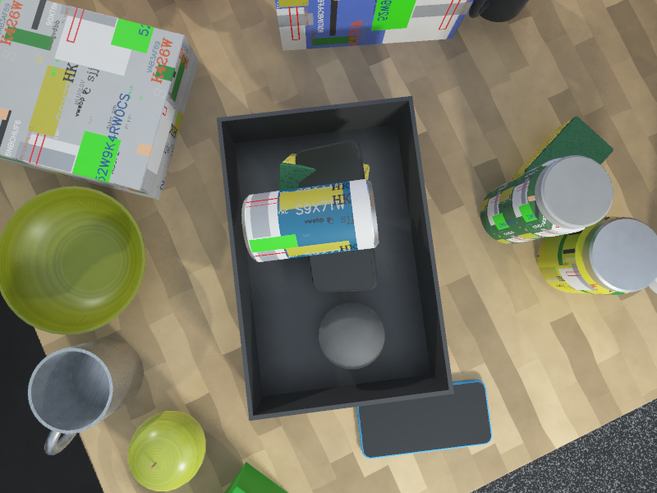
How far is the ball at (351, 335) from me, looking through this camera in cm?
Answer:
About 44.1 centimetres from the camera.
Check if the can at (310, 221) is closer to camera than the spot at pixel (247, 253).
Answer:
Yes.
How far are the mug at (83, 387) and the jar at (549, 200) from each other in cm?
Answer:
Best guess: 51.3 centimetres.
